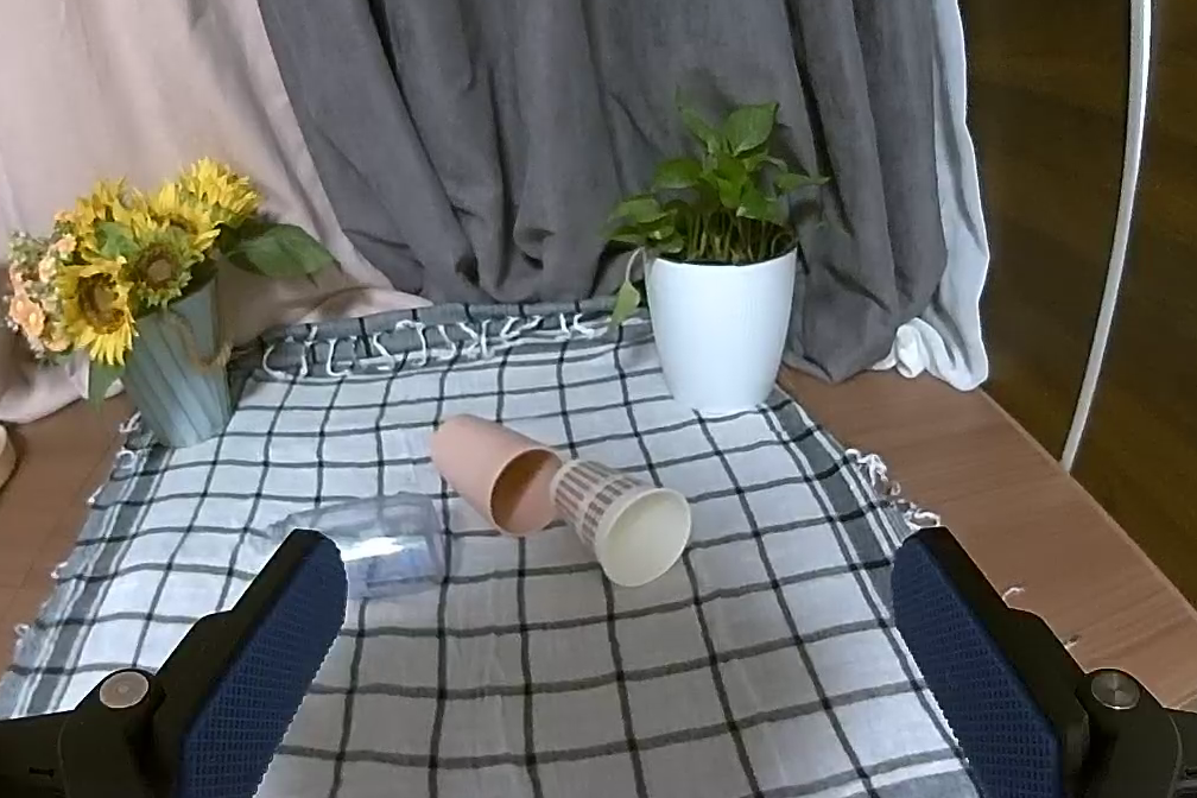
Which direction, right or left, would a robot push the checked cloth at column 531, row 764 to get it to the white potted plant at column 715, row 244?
Right
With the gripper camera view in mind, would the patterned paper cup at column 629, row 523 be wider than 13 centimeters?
No
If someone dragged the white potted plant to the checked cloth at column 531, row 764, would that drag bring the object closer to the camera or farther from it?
Closer
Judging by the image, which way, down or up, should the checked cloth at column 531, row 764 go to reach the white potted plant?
Up
